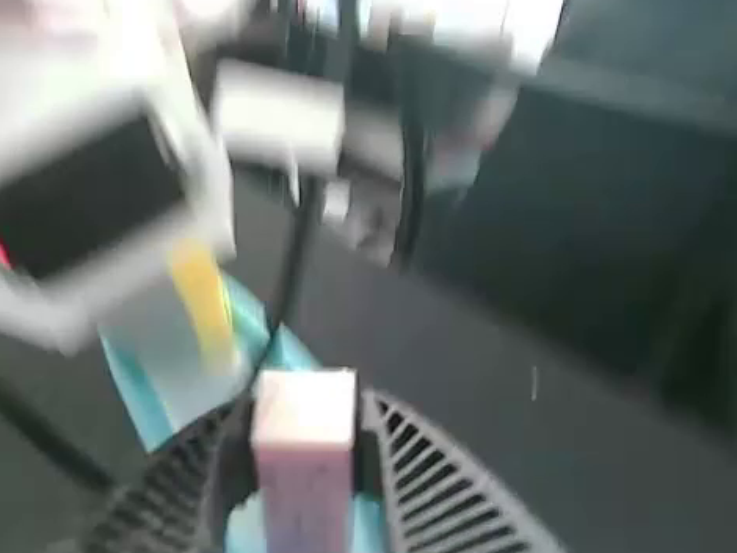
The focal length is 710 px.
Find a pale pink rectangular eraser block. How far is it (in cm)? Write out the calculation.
Pixel: (304, 513)
Edges: (263, 495), (352, 499)
Span in the image = √((352 − 263)² + (499 − 495)²) = 89 px
Real span ≈ 1.6 cm
Depth = focal length × real span ÷ span in the image = 710 × 1.6 ÷ 89 = 12.8 cm
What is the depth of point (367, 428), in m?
0.123
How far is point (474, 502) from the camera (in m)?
0.098
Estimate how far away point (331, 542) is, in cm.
13.4
